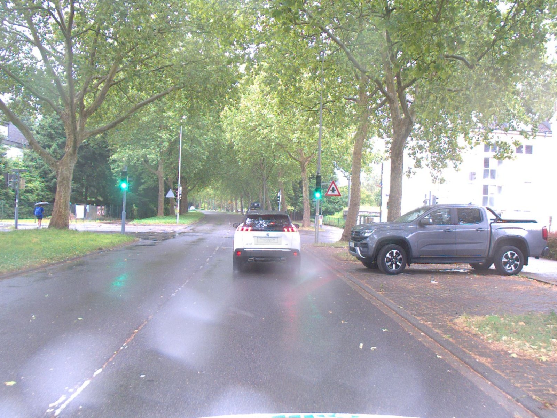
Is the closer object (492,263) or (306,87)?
(492,263)

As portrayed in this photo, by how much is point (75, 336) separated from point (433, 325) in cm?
467

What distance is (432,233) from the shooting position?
48.4 feet

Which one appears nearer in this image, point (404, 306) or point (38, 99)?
point (404, 306)

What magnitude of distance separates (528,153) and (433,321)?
52692mm

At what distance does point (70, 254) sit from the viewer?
16.8 m

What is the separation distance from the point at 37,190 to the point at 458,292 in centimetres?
5011

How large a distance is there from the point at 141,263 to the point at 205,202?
9.63ft

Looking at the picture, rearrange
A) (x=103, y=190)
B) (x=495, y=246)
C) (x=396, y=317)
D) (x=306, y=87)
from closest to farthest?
1. (x=396, y=317)
2. (x=495, y=246)
3. (x=306, y=87)
4. (x=103, y=190)

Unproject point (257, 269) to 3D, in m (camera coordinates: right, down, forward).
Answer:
(-0.52, 1.43, 14.05)

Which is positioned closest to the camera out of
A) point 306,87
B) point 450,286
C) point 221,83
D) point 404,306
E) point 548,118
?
point 404,306

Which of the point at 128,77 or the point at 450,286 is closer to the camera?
the point at 450,286

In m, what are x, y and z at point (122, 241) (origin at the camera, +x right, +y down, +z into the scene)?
(-6.54, 1.28, 23.57)

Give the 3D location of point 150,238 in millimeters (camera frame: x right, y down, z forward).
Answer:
(-6543, 1441, 28946)

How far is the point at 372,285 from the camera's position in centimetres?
1218

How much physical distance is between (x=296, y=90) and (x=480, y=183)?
101 feet

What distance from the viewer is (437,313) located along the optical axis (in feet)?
28.5

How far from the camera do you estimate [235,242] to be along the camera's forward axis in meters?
14.0

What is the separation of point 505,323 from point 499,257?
8.02m

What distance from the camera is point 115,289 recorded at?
10.6 meters

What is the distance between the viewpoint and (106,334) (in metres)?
6.95

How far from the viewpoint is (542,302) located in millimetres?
10152

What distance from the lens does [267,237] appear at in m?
13.8
